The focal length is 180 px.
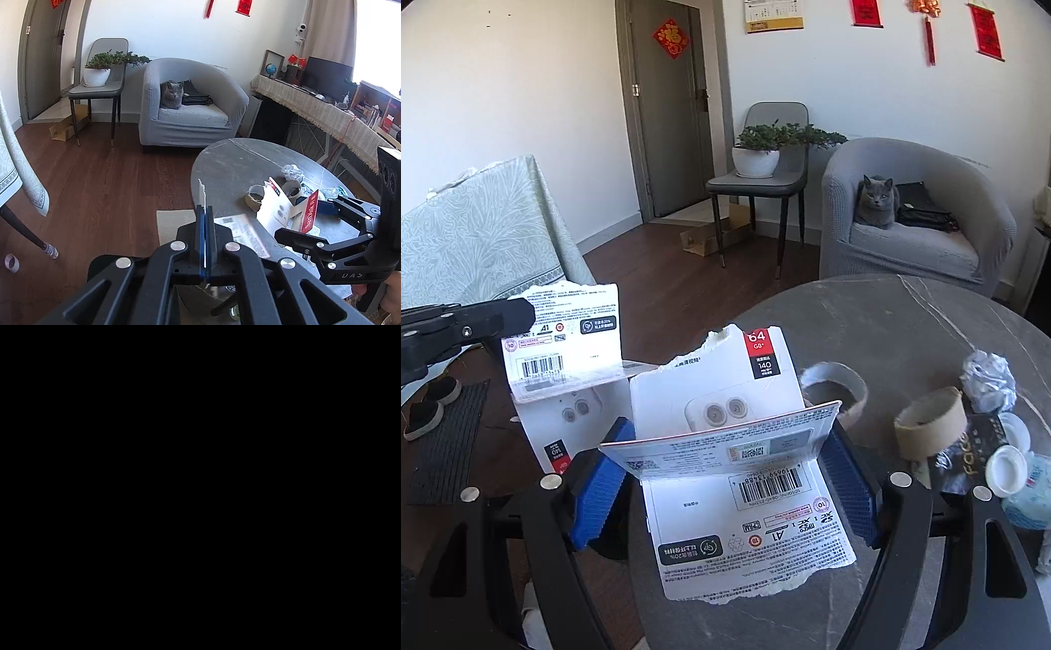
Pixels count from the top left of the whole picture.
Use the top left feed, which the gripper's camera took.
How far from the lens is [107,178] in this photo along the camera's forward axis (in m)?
0.969

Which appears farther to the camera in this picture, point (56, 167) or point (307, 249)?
point (56, 167)

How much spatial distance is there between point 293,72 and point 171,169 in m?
1.574

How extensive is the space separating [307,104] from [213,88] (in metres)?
0.748

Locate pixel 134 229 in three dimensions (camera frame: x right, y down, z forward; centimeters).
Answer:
(-30.4, 31.0, 74.0)

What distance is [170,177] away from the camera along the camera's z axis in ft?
3.627

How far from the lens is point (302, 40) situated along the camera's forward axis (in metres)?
1.396

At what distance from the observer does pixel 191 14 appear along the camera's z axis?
3.815ft

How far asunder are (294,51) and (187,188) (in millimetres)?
1869

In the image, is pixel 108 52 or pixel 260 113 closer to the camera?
pixel 108 52

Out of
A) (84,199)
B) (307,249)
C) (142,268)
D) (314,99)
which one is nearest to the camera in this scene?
(142,268)

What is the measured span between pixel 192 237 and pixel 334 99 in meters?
1.644

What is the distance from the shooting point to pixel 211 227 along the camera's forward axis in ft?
0.316

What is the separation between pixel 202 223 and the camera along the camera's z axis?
0.326ft

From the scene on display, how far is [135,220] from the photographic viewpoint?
0.784 metres

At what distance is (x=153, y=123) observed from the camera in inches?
41.76

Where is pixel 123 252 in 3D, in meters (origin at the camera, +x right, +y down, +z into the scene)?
(-0.327, 0.379, 0.632)
